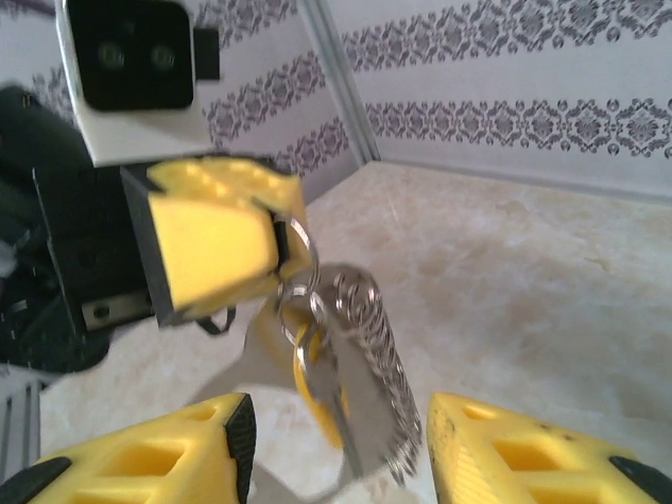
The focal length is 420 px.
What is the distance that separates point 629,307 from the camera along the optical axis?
37.4cm

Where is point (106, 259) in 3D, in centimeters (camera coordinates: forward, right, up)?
(15.9, -8.8, -0.3)

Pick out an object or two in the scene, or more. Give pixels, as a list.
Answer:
- keyring (364, 347)
- small key (308, 368)

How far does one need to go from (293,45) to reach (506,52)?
0.389m

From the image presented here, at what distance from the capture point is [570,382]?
0.340 m

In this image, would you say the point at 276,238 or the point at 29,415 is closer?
the point at 276,238

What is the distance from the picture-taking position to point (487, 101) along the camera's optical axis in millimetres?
607

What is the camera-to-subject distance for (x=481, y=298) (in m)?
0.451

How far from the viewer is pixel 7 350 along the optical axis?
22.6cm

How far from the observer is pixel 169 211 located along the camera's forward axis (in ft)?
0.386

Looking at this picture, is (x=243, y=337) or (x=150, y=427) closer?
(x=150, y=427)

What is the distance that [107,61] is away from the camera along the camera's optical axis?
154mm

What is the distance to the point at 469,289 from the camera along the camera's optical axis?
0.468m

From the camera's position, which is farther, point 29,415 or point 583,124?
point 29,415

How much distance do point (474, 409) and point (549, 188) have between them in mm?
559

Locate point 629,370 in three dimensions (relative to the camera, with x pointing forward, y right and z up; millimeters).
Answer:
(330, 235, -95)

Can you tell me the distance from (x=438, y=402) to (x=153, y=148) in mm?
152

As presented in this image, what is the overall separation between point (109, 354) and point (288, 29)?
627 millimetres
